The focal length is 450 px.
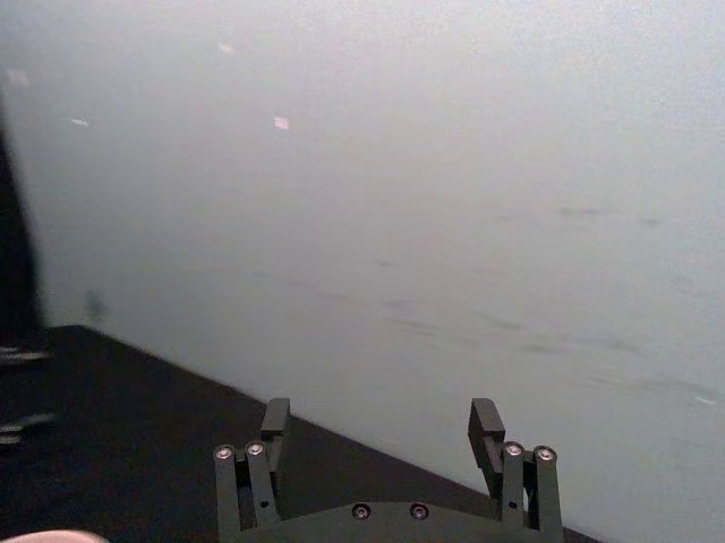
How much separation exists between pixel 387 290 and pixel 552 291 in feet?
0.519

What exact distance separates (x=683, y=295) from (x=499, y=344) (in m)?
0.146

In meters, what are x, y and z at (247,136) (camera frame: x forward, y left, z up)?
(0.516, 0.130, 0.157)

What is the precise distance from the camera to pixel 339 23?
42.0cm

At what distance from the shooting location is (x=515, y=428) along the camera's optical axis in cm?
41.5

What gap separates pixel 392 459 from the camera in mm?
482

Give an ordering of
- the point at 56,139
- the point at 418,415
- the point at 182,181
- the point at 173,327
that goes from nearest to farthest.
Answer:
the point at 418,415, the point at 182,181, the point at 173,327, the point at 56,139

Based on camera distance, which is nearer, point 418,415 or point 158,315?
point 418,415

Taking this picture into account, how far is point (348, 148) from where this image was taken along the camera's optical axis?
0.446 meters

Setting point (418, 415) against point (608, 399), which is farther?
point (418, 415)

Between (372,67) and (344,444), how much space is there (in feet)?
1.312

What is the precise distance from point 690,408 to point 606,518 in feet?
0.424

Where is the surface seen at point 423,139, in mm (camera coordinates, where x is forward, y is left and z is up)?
(402, -57, 119)

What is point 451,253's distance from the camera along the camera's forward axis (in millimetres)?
412

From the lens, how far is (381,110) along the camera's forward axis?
417 mm

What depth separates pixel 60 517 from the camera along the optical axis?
405 millimetres

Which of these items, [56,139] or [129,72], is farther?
[56,139]

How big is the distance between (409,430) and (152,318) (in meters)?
0.463

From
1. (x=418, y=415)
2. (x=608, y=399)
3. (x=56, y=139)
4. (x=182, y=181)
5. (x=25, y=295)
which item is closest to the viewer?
(x=608, y=399)

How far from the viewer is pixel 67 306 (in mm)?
880

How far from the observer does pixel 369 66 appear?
413mm

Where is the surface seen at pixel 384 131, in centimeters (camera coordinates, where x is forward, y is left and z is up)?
(42.1, -2.3, 13.3)

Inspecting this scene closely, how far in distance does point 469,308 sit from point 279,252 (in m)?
0.236
